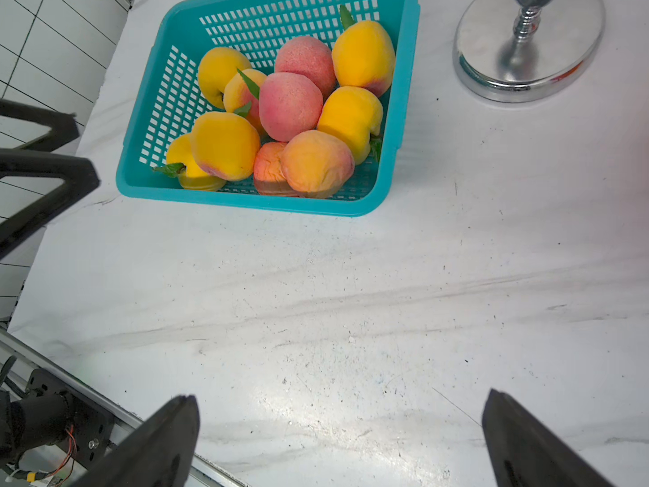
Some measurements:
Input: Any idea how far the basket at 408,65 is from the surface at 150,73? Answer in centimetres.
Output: 34 cm
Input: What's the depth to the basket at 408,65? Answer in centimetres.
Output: 28 cm
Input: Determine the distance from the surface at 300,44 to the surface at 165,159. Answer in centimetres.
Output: 24 cm
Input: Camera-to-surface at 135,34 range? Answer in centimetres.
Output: 65 cm
